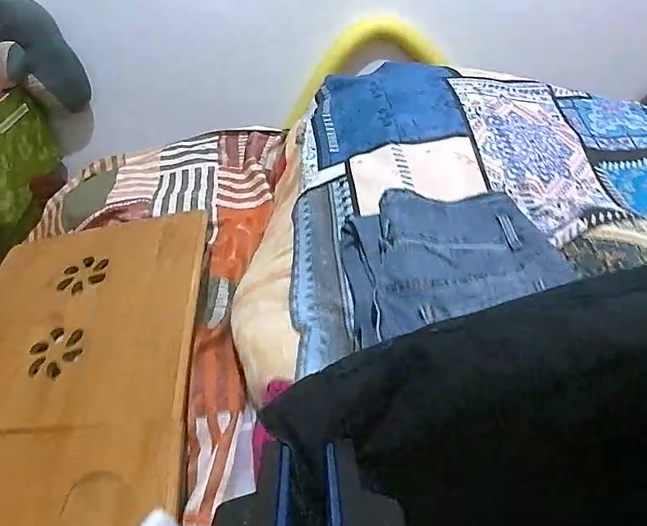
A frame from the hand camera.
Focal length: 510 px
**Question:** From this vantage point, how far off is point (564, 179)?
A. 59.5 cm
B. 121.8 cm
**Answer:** A.

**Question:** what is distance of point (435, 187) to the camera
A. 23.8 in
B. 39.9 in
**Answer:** A.

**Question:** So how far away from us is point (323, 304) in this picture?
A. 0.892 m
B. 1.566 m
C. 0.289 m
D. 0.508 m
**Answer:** D.

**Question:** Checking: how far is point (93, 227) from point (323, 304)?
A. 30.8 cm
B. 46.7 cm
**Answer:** B.

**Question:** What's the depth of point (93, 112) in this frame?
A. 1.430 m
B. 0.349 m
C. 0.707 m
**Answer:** A.

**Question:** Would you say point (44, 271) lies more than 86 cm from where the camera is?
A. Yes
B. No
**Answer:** B.

